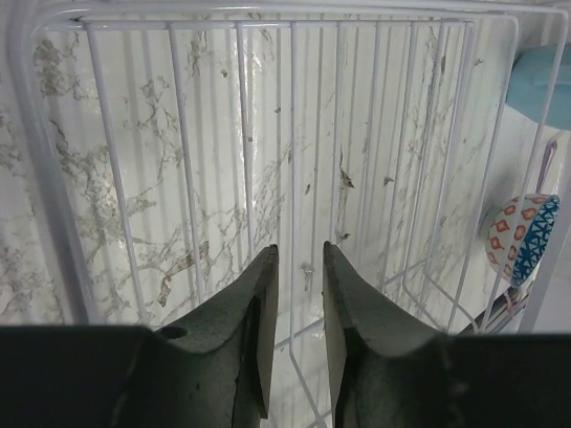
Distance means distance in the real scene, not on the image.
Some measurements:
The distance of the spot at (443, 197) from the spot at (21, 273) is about 342 mm.
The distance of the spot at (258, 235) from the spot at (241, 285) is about 144 mm.
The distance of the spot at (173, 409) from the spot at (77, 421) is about 12 mm.
